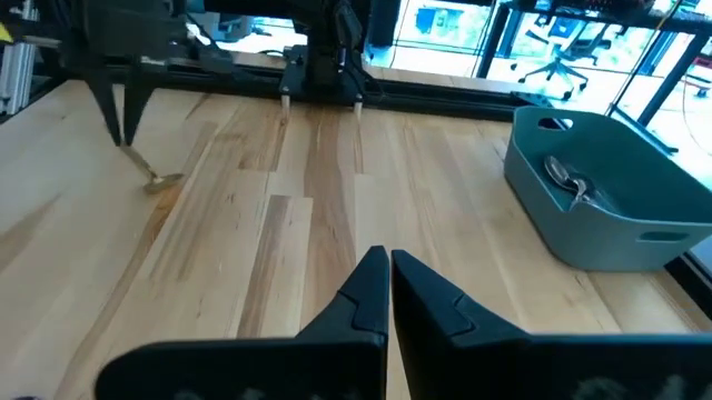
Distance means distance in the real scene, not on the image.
1. Let me check the distance from the point at 379,153 to the point at 343,65.
171 mm
2. Give me the depth of the point at 214,248.
313 mm
3. is the point at 379,153 behind the point at 343,65 depth-wise
Yes or no?
No
4. Length of the straight line joining the point at 585,172 and the point at 287,348?
535 mm
5. Compute the depth of the point at 269,278 in camera coordinates.
298 mm
6. What distance is the point at 585,172 from the camera at?
473 mm
7. Find the distance between the point at 121,309 and the camera.
260 mm
